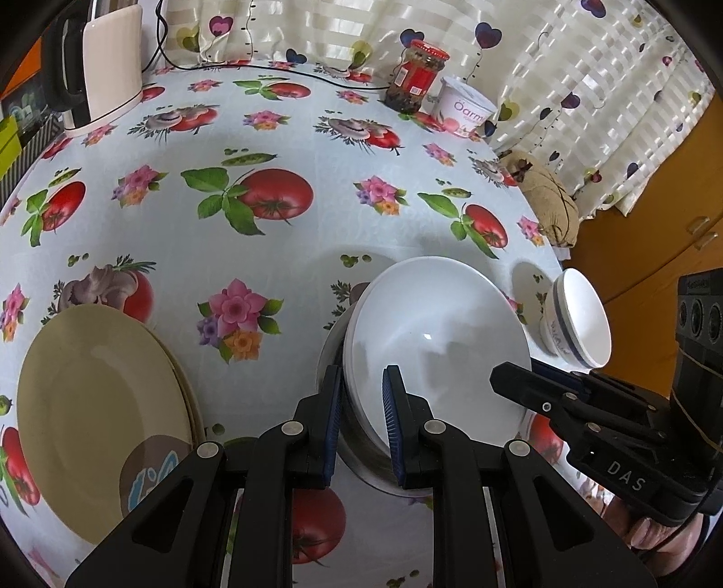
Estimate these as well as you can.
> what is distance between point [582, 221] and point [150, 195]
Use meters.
About 1.166 m.
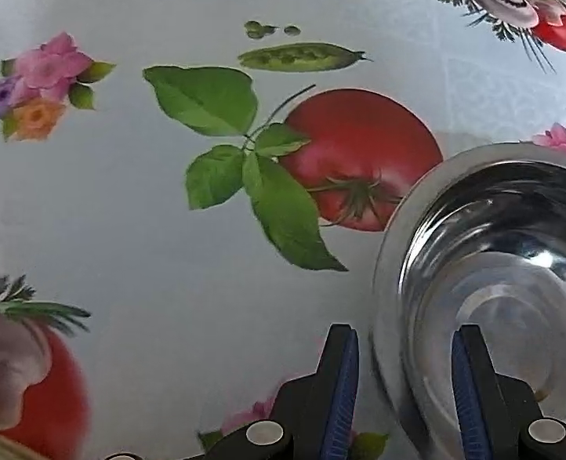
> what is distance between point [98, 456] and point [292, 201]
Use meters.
About 0.111 m.
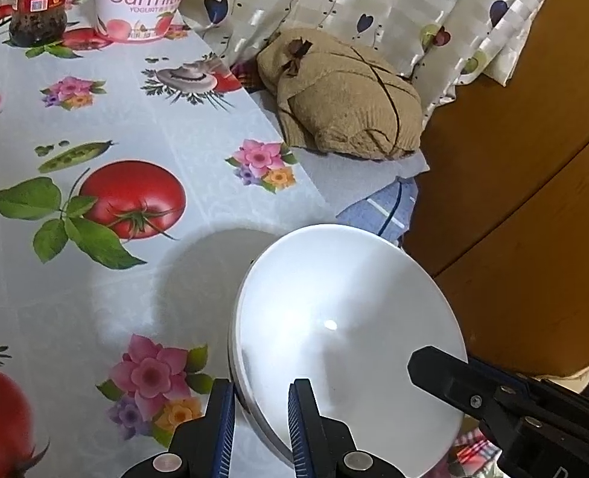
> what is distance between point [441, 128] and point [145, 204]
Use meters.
About 0.813 m.
